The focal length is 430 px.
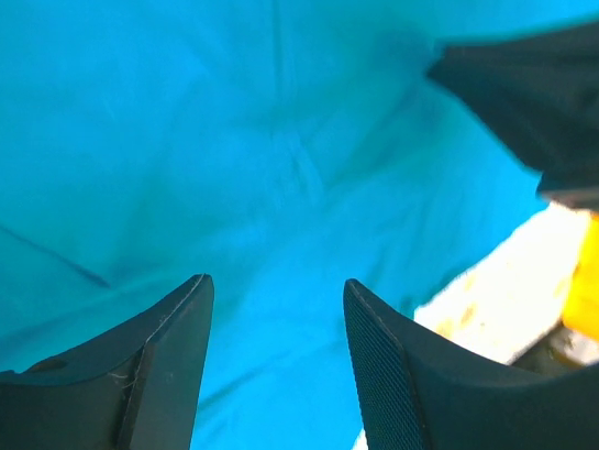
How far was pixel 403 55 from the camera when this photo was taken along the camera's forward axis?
8.21 inches

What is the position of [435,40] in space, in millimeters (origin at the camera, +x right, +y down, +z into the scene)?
(68, -93, 220)

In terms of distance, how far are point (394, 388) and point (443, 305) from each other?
27.2 centimetres

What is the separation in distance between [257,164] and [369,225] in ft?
0.287

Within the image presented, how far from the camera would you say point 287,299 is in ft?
0.700

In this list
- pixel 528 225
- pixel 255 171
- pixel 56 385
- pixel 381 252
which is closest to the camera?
pixel 56 385

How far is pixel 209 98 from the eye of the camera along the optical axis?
14.9cm

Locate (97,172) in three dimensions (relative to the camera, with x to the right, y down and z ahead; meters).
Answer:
(-0.064, -0.017, 0.133)

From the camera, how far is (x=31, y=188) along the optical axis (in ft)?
0.401

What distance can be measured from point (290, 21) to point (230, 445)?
0.202m

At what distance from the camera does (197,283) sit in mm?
130

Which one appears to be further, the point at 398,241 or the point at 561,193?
the point at 398,241

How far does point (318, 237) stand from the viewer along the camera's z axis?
0.697ft

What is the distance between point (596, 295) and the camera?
53.1cm

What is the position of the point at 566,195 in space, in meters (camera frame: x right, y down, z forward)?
(0.115, -0.013, 0.190)

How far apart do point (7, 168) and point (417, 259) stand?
0.233 meters

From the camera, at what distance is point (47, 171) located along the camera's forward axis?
0.406 ft

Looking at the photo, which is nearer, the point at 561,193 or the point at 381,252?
the point at 561,193

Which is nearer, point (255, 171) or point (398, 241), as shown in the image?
point (255, 171)

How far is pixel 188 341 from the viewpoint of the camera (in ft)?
0.361

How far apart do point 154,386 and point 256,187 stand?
10.7 centimetres

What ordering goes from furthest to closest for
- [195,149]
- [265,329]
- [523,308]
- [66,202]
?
[523,308], [265,329], [195,149], [66,202]

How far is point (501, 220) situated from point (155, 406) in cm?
33.2
